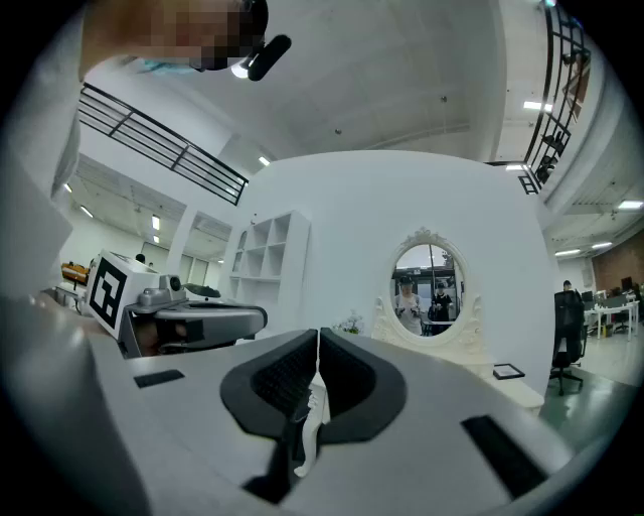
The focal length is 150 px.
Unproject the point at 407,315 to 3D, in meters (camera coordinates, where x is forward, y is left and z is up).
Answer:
(0.809, -0.497, -0.365)

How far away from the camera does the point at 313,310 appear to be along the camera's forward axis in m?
1.156

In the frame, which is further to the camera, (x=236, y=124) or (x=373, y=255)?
(x=236, y=124)

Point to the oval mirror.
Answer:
(427,287)

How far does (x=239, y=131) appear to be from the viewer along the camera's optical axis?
303.7 cm

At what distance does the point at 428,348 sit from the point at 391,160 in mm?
1473

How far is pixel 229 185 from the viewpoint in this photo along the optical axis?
9.323ft

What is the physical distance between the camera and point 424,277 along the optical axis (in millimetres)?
823

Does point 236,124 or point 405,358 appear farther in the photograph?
point 236,124

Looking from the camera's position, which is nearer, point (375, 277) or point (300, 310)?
point (375, 277)

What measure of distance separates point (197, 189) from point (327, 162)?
244.3cm

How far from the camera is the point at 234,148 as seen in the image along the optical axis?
3163mm

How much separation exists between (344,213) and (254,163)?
3.823 metres

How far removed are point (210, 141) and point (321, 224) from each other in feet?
12.340

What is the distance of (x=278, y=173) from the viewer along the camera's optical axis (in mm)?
2334

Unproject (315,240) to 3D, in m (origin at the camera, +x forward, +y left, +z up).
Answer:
(1.373, 0.079, 0.134)

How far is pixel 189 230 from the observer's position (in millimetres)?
2094

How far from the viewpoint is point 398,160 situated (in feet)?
3.778
